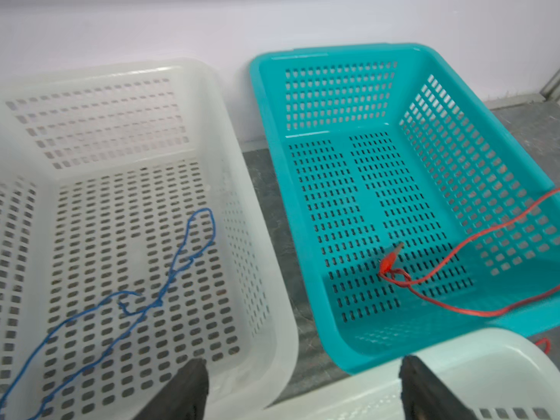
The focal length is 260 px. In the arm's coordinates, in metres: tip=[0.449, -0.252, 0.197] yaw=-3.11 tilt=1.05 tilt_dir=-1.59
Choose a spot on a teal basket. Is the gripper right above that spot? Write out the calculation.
Teal basket: at (399, 163)
Going straight down, the gripper lands at: (287, 389)
Offset right in the image ~ 0.172 m
Offset up in the image ~ 0.280 m
Image right, in the arm's axes = (cos(yaw), sin(yaw)) = (cos(-3.11), sin(-3.11)) = (-1.000, -0.032)
Image up, in the arm's axes = (-sin(yaw), cos(yaw)) = (0.032, -1.000)
Move = offset right * image right + offset up * image up = 0.172 * (-1.000, -0.032) + 0.280 * (0.032, -1.000) = (-0.163, -0.286) m
New position = tip + move = (0.449, -0.252) + (-0.163, -0.286) = (0.286, -0.538) m
Distance to move = sqrt((-0.163)**2 + (-0.286)**2) = 0.329 m
Lined up (within 0.02 m)? 0.329 >= 0.02, so no
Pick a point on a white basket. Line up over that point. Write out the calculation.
White basket: at (75, 165)
Going straight down, the gripper lands at: (287, 389)
Offset right in the image ~ -0.271 m
Offset up in the image ~ 0.238 m
Image right, in the arm's axes = (cos(yaw), sin(yaw)) = (cos(-3.11), sin(-3.11)) = (-1.000, -0.032)
Image up, in the arm's axes = (-sin(yaw), cos(yaw)) = (0.032, -1.000)
Move = offset right * image right + offset up * image up = -0.271 * (-1.000, -0.032) + 0.238 * (0.032, -1.000) = (0.279, -0.229) m
New position = tip + move = (0.449, -0.252) + (0.279, -0.229) = (0.728, -0.481) m
Distance to move = sqrt(0.279**2 + (-0.229)**2) = 0.361 m
Lined up before moving (within 0.02 m)? 0.361 >= 0.02, so no
